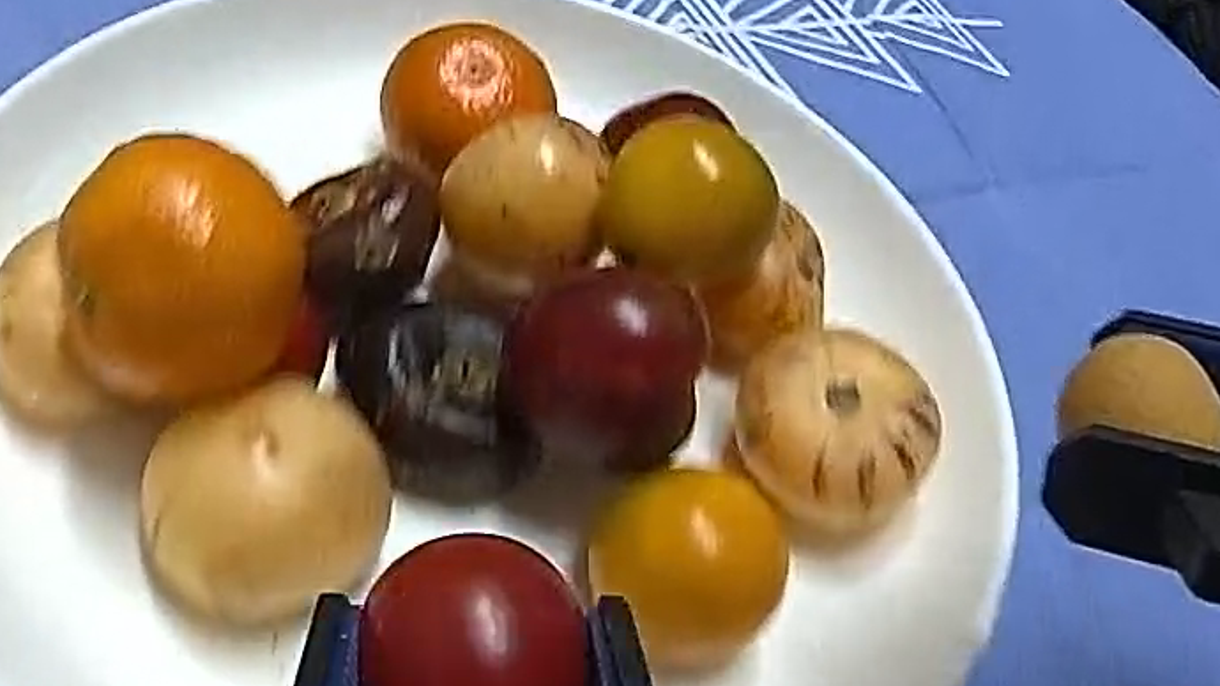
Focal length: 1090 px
[request] From the dark fruit at x=603, y=358, in which camera directions and by how much does the red tomato at x=474, y=637 lie? Left/right, up/down, forward/back please.
a. right by 2.4 cm; up by 2.8 cm; back by 9.0 cm
b. left by 2.4 cm; up by 2.8 cm; back by 9.0 cm
c. left by 2.4 cm; down by 2.8 cm; back by 9.0 cm
d. right by 2.4 cm; down by 2.8 cm; back by 9.0 cm
[reply] c.
[request] Do you think the dark fruit at x=603, y=358 is too wide for the gripper fingers if they open to 2 cm?
a. No
b. Yes
[reply] b.
